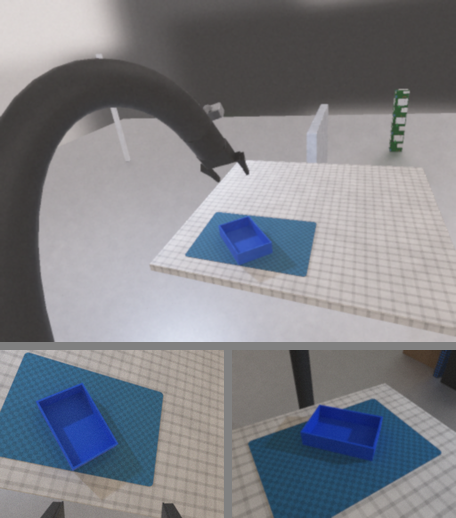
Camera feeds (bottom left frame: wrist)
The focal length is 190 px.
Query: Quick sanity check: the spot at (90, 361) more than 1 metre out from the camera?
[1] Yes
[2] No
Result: 2
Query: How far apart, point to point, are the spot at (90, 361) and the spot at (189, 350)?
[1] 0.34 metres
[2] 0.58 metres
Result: 1
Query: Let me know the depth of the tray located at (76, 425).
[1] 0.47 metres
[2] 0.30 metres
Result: 1
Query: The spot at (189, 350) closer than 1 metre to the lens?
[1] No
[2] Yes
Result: 2
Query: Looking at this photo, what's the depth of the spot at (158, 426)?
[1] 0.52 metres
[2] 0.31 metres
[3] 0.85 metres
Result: 1
